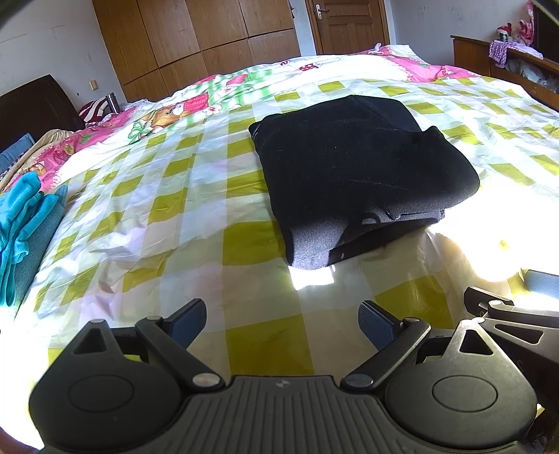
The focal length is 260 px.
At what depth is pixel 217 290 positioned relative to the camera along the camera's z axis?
189 mm

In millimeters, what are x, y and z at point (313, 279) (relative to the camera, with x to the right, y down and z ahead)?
(23, 27, 187)

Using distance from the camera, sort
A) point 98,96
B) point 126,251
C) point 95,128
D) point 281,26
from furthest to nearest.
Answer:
point 281,26
point 98,96
point 95,128
point 126,251

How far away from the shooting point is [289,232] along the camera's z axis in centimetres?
19.8

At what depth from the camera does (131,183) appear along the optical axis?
1.273ft

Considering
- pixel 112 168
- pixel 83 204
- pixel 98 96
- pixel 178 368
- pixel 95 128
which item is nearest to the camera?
pixel 178 368

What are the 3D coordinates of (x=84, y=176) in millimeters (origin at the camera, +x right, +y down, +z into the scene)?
(-529, -175, 536)

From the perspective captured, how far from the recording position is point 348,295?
173 millimetres

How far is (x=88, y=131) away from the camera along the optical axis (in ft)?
2.811

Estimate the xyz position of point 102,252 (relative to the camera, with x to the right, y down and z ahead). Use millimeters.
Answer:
(-215, 13, 260)

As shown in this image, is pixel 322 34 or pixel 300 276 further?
pixel 322 34

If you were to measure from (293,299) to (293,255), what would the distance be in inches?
1.29

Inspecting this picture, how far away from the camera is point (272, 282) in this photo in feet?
0.622

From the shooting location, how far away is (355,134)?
238 millimetres

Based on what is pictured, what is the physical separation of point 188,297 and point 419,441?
18.0 cm

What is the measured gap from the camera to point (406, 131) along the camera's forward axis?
0.217 m

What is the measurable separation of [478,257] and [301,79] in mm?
599

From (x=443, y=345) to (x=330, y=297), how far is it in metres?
0.102

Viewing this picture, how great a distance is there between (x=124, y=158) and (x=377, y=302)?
2.022 ft

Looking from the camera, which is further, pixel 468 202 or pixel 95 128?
pixel 95 128

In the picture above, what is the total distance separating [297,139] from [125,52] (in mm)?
2449

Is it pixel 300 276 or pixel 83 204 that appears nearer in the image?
pixel 300 276

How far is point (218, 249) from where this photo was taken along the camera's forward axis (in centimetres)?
22.1
